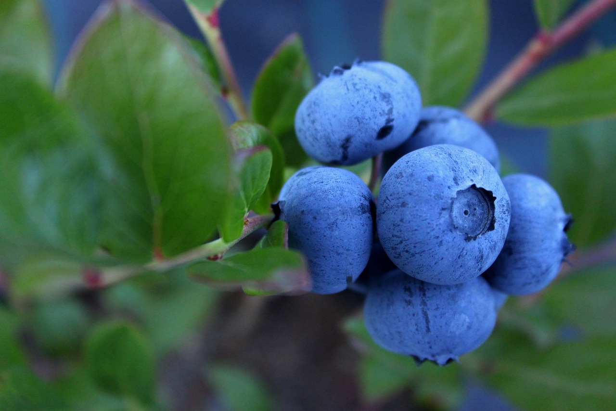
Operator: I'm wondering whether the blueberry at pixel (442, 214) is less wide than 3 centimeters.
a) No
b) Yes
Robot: b
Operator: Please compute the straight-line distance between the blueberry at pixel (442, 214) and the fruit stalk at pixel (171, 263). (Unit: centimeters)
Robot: 3.3 centimeters.
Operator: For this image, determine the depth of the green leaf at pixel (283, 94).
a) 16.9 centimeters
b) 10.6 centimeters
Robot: b
